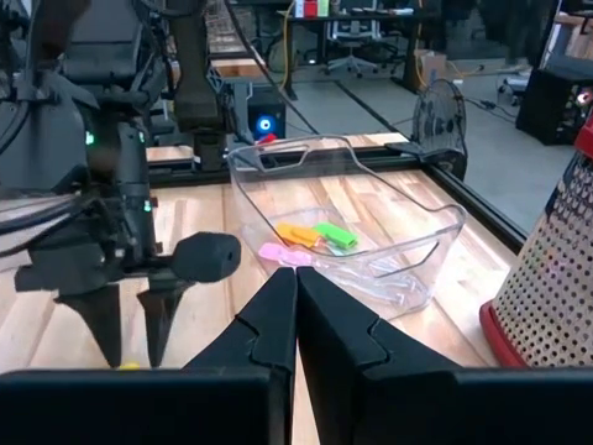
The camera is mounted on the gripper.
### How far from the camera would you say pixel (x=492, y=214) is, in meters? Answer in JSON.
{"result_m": 0.561}

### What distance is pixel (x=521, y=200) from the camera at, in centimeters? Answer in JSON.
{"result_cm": 237.6}

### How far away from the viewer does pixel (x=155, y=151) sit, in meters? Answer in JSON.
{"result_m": 0.741}

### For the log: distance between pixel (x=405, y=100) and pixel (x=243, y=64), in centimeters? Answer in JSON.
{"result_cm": 293.7}

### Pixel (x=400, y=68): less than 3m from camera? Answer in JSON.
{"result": false}

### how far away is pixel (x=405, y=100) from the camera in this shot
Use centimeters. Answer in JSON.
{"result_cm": 404.4}

